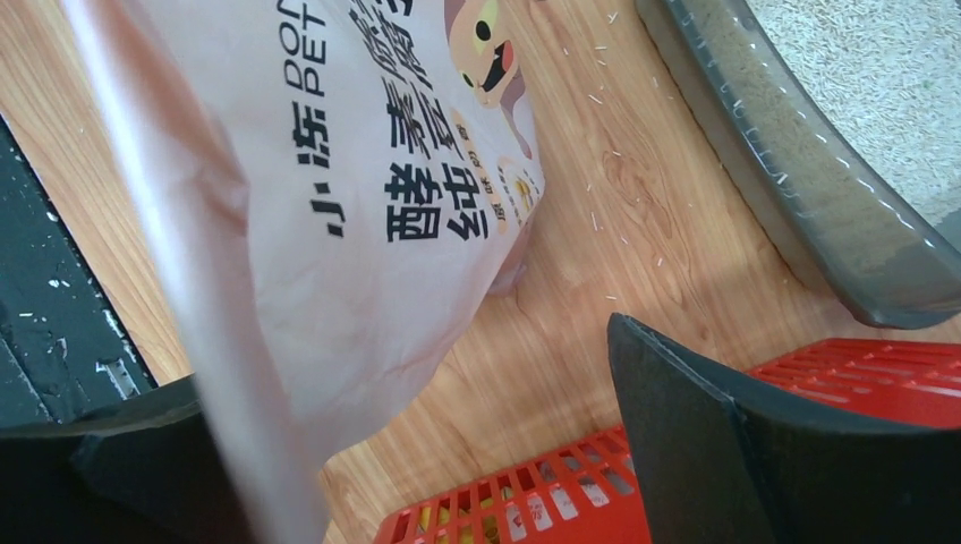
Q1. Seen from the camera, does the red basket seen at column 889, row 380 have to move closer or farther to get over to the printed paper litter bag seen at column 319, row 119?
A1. closer

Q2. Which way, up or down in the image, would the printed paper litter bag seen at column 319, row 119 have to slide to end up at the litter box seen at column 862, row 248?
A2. down

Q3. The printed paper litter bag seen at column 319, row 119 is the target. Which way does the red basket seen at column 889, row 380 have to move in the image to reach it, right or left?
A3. left

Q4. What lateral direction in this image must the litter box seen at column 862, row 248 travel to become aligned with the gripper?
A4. left

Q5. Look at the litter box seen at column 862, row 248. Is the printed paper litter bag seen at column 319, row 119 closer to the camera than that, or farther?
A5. closer

